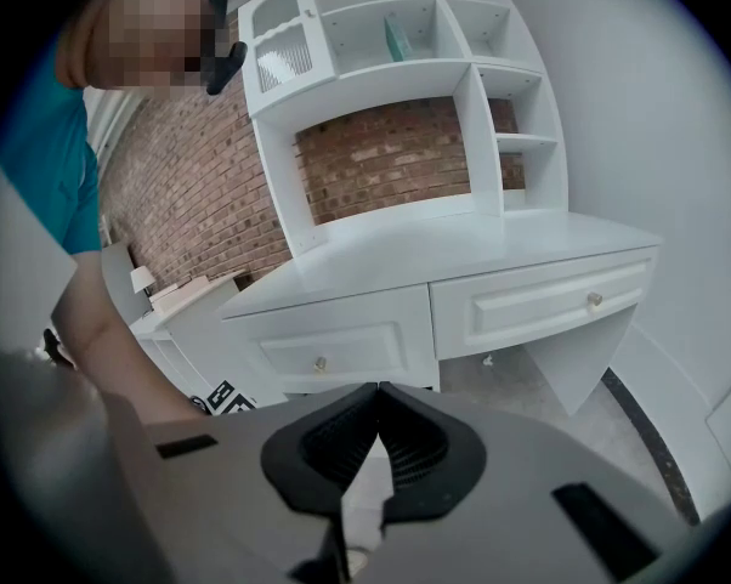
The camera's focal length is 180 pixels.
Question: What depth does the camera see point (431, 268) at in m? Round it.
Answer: 0.24

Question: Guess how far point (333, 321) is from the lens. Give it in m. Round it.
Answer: 0.28

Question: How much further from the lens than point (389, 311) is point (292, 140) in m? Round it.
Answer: 0.42

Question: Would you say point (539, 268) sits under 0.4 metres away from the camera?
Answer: Yep.

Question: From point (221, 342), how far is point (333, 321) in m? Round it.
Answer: 0.87

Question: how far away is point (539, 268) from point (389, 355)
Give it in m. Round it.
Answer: 0.27

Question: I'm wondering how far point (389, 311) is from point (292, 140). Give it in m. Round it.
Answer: 0.91

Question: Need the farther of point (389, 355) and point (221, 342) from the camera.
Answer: point (221, 342)

